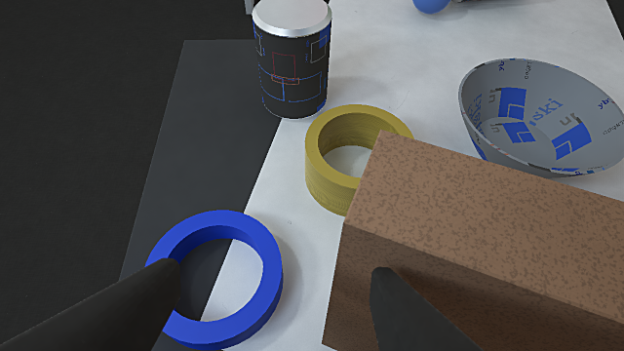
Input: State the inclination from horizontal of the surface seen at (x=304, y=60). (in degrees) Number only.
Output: 90
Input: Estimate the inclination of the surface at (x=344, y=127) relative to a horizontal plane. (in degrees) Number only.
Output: 90
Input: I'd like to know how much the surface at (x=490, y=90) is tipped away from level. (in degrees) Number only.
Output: 57
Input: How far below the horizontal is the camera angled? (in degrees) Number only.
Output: 54
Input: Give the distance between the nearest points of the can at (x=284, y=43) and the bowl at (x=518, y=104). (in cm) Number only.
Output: 13.1
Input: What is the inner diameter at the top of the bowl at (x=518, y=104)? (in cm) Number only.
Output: 14.6
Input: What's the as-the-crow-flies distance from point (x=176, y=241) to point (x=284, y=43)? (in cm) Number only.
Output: 19.2
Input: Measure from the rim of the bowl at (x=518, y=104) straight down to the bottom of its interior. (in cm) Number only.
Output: 5.2
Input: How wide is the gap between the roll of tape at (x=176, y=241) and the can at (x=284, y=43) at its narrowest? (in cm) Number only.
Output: 13.4
